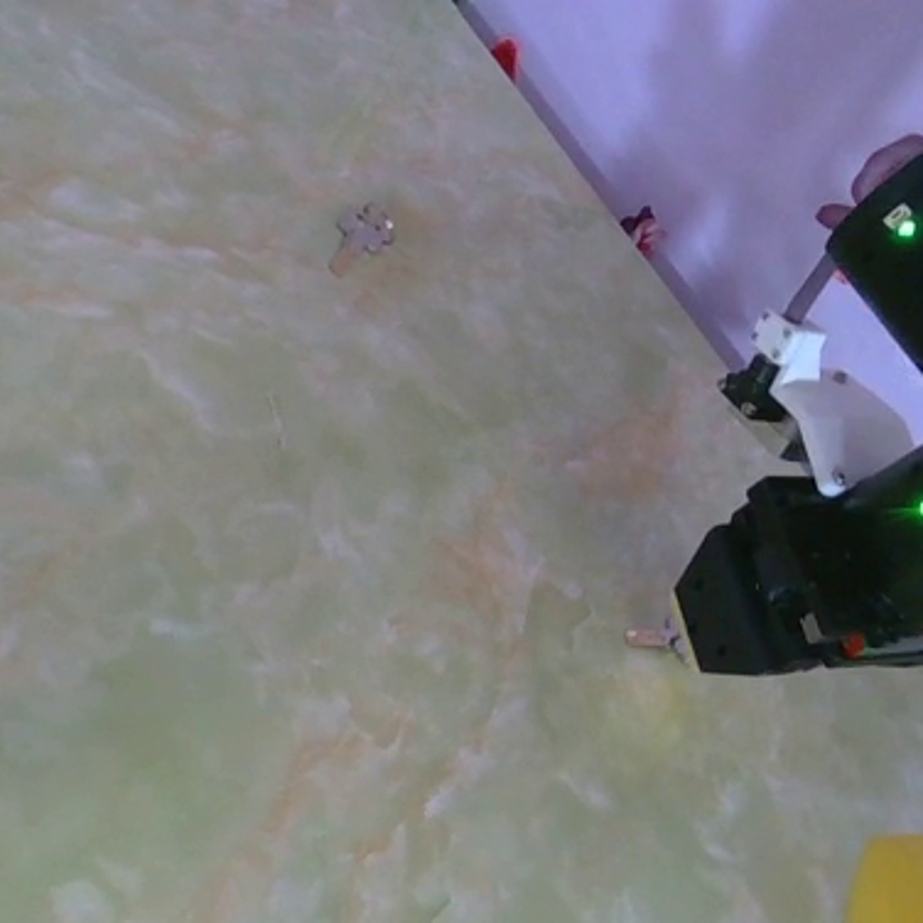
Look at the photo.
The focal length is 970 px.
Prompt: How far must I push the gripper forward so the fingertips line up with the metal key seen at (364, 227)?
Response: approx. 421 mm

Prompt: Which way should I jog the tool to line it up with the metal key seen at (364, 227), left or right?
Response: left

